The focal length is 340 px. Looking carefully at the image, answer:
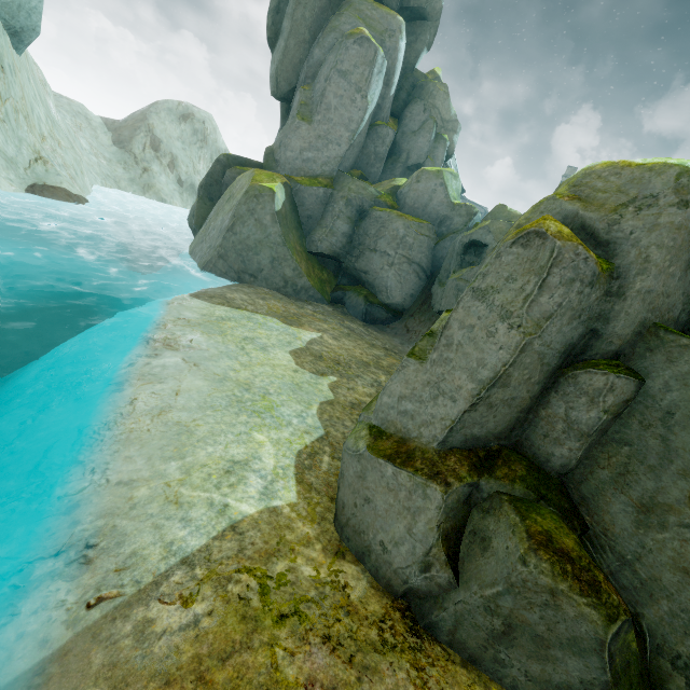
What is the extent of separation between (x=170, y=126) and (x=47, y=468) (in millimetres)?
54620

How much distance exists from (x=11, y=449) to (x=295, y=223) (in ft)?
53.1

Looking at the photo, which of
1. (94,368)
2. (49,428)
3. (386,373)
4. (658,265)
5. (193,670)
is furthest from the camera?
(386,373)

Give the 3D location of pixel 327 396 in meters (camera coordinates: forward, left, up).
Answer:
(9.25, 0.48, -1.37)

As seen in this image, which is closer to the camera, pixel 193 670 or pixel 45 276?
pixel 193 670

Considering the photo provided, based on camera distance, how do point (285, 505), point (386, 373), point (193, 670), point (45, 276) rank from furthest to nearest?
1. point (45, 276)
2. point (386, 373)
3. point (285, 505)
4. point (193, 670)

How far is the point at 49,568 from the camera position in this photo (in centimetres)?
390

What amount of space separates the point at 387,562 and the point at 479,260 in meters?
13.4

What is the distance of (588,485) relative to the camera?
395 cm

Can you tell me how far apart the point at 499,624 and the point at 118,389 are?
24.2ft

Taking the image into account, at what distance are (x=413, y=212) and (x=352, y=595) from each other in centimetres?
1809

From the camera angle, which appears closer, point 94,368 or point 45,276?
point 94,368

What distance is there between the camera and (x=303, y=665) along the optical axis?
3.20m

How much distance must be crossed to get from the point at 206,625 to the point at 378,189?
2208 cm

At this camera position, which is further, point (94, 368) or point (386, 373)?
point (386, 373)

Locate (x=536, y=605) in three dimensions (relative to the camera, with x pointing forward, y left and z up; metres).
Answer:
(3.20, -1.78, -2.42)

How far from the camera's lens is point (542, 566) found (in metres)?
3.18

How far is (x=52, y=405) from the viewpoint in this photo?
6703 millimetres

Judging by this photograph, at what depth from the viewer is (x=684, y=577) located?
326 centimetres

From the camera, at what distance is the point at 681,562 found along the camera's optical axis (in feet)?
10.8

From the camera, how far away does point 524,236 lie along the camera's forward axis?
394 cm

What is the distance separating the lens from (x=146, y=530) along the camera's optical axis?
4.30 meters

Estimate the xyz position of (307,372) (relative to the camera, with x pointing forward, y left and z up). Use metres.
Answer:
(10.23, 1.10, -0.81)
